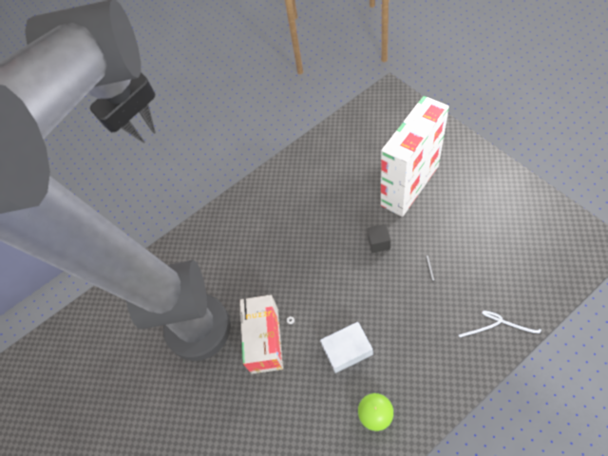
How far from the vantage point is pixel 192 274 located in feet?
2.949

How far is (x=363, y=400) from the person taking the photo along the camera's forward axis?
0.932 m

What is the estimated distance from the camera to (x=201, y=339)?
103.8cm

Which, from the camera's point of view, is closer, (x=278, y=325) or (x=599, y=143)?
(x=278, y=325)

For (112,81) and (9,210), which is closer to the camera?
(9,210)

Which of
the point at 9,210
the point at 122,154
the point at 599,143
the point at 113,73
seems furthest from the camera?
the point at 122,154

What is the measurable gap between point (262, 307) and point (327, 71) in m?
1.566

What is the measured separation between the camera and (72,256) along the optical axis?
1.872ft

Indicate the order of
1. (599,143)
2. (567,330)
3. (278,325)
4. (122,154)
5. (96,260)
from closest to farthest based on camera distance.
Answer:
1. (96,260)
2. (278,325)
3. (567,330)
4. (599,143)
5. (122,154)

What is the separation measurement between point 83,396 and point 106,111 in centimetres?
58.9

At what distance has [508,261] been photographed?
107.9 centimetres

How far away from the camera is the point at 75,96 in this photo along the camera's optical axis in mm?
582

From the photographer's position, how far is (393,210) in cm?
116.5

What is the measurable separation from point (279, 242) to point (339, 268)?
152 mm

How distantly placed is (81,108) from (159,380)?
1758 mm

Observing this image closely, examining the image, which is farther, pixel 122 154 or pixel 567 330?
pixel 122 154

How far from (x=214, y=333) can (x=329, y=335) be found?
0.234 metres

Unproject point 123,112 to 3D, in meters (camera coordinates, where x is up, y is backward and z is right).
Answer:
(0.190, -0.848, -0.298)

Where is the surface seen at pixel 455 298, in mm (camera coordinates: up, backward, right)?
(-145, -1053, 310)

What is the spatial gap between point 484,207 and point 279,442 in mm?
661

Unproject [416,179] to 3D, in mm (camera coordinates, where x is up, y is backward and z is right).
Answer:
(105, -1107, 243)

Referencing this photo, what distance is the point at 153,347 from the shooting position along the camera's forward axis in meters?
1.081

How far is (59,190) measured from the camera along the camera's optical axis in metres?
0.519
